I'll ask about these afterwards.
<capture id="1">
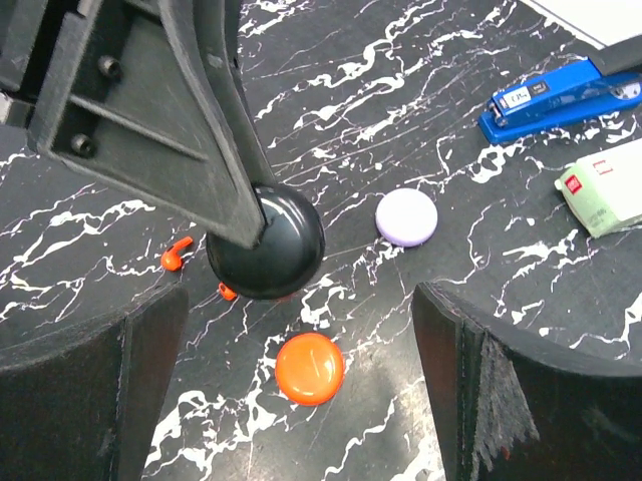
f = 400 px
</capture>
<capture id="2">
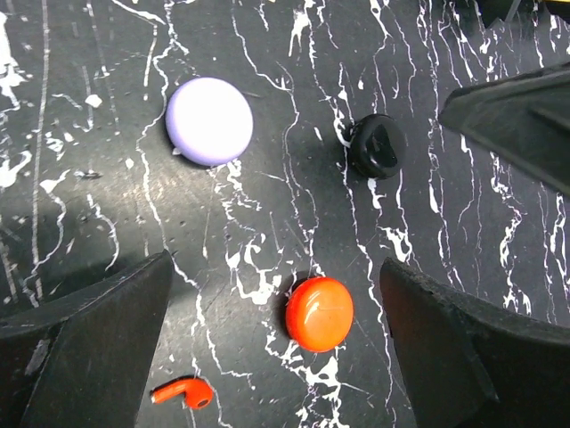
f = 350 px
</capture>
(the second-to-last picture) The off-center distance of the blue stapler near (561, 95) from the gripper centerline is 212 mm to the right.
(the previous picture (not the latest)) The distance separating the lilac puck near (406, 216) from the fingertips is 185 mm.
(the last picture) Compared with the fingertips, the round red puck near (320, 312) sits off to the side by 28 mm to the right.
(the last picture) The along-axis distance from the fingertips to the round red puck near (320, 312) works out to 16 mm.
